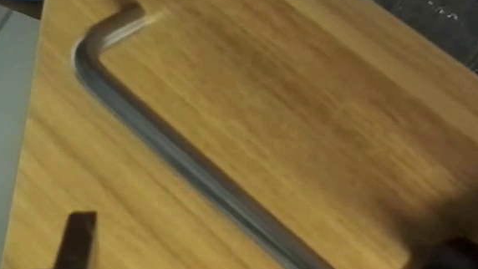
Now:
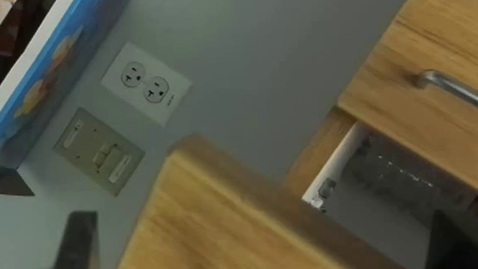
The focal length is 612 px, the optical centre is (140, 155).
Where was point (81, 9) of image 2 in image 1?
out of view
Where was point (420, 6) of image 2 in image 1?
out of view
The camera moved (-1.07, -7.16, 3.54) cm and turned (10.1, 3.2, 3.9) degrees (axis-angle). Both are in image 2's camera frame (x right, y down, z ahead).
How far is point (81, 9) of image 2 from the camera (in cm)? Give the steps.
In image 1: out of view, so can't triangulate
Depth by eye ≈ 66.0 cm
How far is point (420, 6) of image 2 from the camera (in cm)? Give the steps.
In image 1: out of view, so can't triangulate
Depth by eye ≈ 37.9 cm
